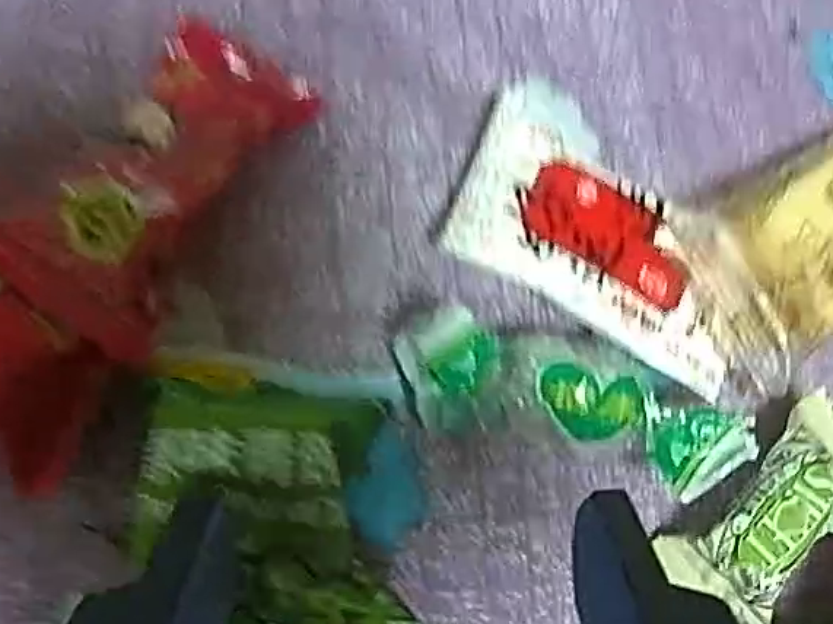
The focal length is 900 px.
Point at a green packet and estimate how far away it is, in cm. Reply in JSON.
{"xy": [470, 375], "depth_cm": 16.2}
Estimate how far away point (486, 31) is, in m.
0.20
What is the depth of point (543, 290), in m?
0.18
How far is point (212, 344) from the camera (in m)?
0.16
